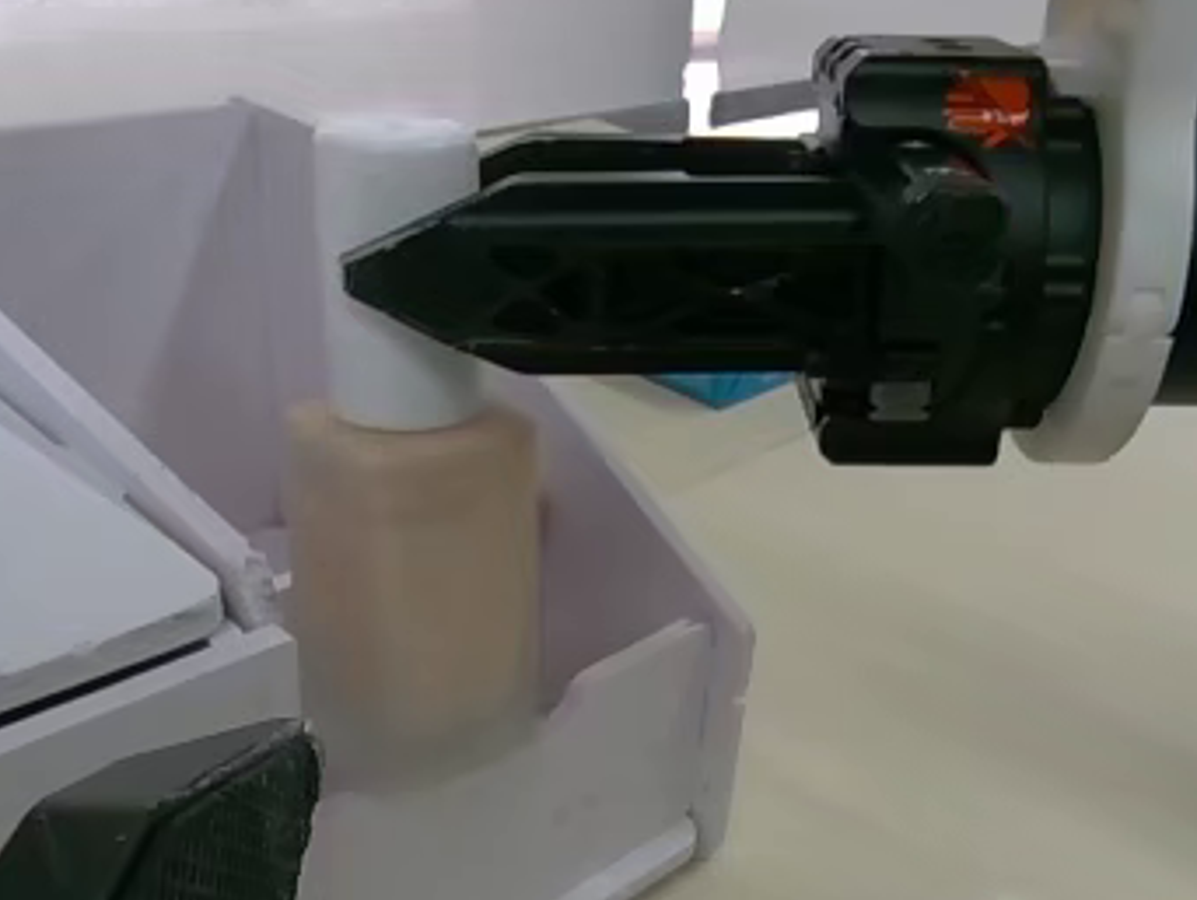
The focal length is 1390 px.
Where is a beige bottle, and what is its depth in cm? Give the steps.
Location: (407, 485)
Endpoints: (411, 120), (411, 782)
Apparent span = 782 - 120 = 662 px
Physical span ≈ 11.3 cm
Distance from the camera = focal length × physical span / apparent span = 1390 × 11.3 / 662 = 23.7 cm
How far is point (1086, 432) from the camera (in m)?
0.214
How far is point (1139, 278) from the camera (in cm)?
19.9
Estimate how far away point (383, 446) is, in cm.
22.1
